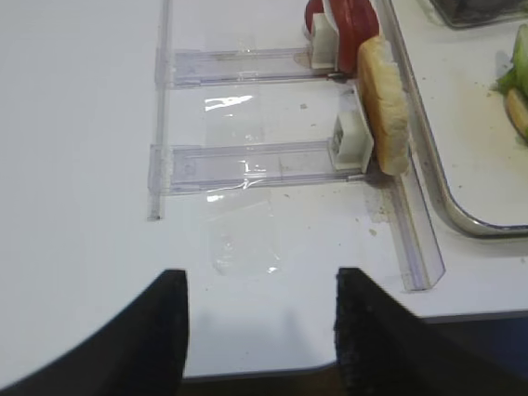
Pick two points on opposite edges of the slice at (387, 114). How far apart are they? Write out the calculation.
Actual span ≈ 8.6 cm
Edge pixels: (368, 40), (403, 172)
Span in pixels = √((403 − 368)² + (172 − 40)²) = 137 px
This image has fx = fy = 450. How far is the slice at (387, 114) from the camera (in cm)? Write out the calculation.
Distance from the camera = focal length × actual span / span in pixels = 450 × 8.6 / 137 = 28.2 cm
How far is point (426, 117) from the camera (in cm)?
34.6
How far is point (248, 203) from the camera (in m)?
0.319
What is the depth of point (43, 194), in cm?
32.2
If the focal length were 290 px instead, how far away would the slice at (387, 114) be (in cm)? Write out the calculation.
Distance from the camera = focal length × actual span / span in pixels = 290 × 8.6 / 137 = 18.2 cm
